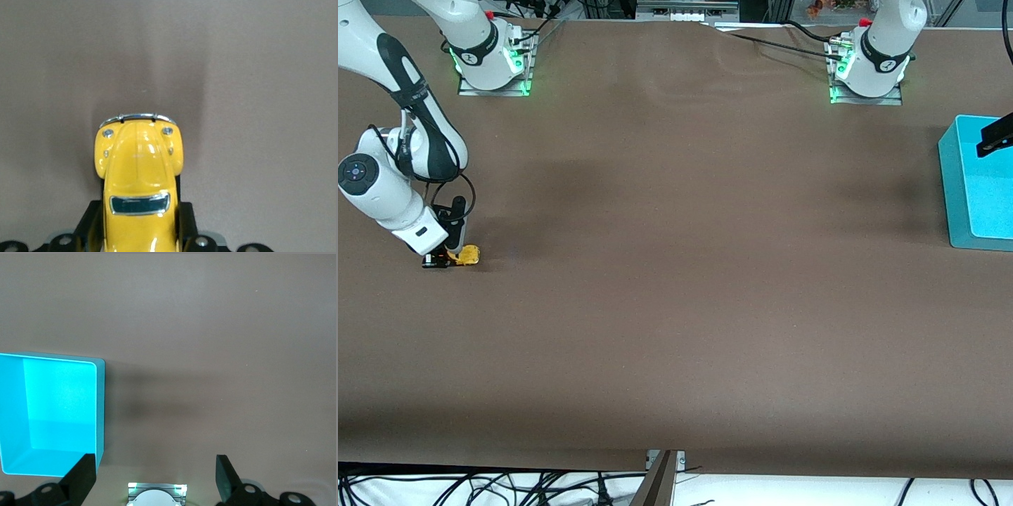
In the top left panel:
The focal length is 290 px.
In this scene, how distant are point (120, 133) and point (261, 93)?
0.085 metres

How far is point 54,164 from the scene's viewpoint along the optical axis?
0.538ft

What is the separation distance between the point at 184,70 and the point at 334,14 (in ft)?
0.300

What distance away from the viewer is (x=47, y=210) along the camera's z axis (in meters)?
0.169

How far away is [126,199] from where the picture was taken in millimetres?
137

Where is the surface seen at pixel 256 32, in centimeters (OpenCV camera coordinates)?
(5.0, -5.3, 16.0)

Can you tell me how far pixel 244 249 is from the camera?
11.2 centimetres

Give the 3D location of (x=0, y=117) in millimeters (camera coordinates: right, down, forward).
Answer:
(-93, -5, 156)

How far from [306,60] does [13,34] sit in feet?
0.537

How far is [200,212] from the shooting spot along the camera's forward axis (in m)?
0.178

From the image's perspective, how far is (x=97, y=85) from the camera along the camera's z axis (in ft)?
0.517

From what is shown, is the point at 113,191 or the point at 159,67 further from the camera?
the point at 159,67

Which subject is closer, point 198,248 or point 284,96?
point 198,248

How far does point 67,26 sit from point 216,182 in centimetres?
12.3

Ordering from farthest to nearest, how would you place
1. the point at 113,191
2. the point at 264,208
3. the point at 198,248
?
the point at 264,208
the point at 113,191
the point at 198,248

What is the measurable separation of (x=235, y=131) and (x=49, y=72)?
0.361 feet

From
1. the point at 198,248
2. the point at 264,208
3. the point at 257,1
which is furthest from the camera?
the point at 264,208

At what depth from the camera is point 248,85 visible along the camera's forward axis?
0.543 feet

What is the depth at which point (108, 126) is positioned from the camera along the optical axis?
0.484ft

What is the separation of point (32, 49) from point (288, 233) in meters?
0.189

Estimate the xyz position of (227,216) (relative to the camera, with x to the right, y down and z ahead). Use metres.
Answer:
(0.036, 0.056, 0.180)

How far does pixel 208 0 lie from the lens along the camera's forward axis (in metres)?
0.154
